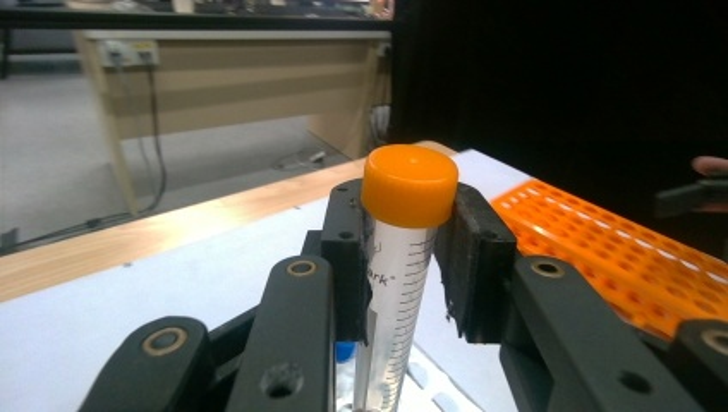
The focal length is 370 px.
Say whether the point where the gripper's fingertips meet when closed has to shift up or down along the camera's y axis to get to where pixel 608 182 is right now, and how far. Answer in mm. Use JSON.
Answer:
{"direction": "up", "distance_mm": 74}

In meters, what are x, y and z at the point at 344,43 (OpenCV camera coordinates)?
(-0.092, -0.761, 1.744)

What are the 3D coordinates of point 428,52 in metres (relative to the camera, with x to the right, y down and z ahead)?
(0.251, -0.598, 1.445)

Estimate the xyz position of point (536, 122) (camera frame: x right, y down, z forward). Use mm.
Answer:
(566, -273, 1217)

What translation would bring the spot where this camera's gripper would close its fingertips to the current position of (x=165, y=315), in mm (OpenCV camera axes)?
(-183, 88, 211)

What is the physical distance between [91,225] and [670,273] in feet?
5.79

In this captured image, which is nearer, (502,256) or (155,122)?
(502,256)

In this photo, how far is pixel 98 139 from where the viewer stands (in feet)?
6.92

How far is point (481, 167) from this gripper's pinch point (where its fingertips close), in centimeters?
58.2

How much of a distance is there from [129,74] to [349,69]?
94.7 centimetres

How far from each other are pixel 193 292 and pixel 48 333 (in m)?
0.11

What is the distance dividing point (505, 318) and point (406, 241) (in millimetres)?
28

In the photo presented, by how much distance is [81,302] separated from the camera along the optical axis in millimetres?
326

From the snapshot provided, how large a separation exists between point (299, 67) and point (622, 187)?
4.362ft

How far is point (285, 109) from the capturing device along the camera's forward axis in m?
1.75

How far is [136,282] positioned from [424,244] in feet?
1.16

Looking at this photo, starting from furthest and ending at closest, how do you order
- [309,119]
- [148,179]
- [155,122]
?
[309,119]
[148,179]
[155,122]

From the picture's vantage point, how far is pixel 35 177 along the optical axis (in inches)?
67.33

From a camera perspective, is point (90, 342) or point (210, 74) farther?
point (210, 74)

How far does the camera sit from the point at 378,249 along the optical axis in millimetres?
93

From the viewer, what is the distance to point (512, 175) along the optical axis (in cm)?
64.0

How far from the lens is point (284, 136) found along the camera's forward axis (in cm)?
234.7

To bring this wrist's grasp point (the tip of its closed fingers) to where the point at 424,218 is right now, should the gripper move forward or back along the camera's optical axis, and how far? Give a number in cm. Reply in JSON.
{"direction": "back", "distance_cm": 2.7}

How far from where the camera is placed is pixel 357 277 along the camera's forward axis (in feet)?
0.26

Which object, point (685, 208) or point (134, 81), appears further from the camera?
point (134, 81)

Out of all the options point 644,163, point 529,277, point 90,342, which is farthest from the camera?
point 644,163

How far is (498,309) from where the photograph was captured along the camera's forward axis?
0.08m
